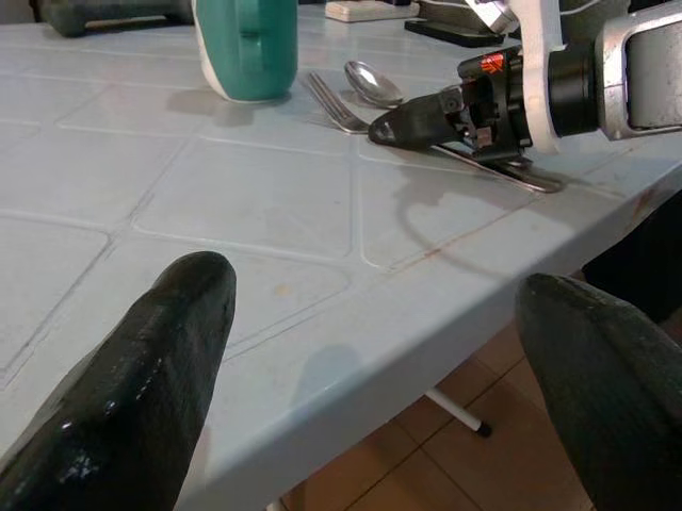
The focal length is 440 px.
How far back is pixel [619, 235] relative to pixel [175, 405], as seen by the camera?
~8.0 inches.
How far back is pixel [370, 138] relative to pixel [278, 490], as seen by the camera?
~6.4 inches.
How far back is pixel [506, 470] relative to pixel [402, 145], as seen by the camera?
~22.5 inches.
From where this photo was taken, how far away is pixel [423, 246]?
~8.3 inches.
